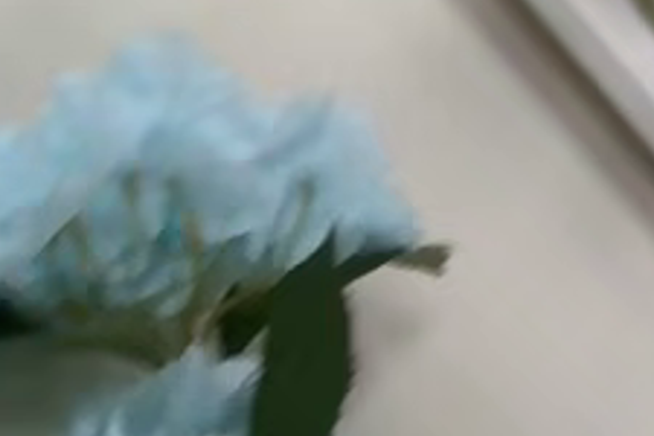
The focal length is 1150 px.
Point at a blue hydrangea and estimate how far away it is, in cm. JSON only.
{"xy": [158, 178], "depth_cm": 34.5}
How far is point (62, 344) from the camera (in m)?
0.384
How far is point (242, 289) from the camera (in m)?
0.370
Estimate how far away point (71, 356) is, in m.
0.386
